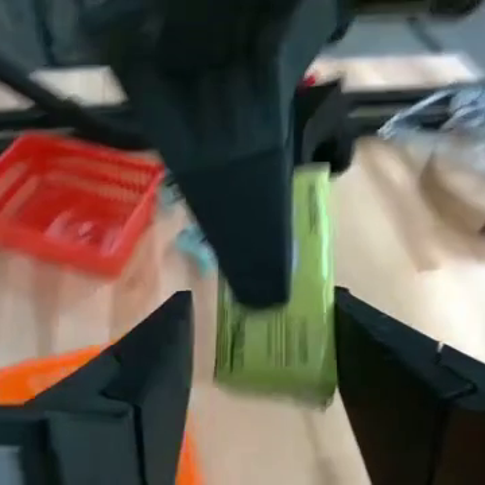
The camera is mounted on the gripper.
sideways offset of the orange bin at (x=59, y=200) from fingertips: 18 centimetres to the left
jaw tips to the orange bin at (x=59, y=200) forward along the tool axis: 34 centimetres
measured fingertip distance to the green staple box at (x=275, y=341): 1 centimetre
